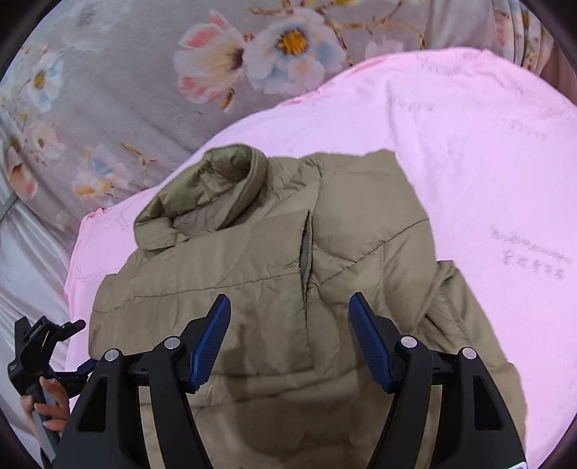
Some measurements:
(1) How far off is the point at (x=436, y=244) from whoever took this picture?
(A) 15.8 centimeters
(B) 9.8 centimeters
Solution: (A)
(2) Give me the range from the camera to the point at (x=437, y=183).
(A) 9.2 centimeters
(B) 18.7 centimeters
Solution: (B)
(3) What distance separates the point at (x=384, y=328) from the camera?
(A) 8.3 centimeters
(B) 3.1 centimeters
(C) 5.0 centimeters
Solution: (A)
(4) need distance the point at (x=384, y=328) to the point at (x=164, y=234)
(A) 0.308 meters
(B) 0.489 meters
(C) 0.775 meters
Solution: (A)
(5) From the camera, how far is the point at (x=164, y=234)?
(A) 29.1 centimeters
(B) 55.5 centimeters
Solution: (A)
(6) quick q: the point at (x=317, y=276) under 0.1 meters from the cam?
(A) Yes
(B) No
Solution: (B)
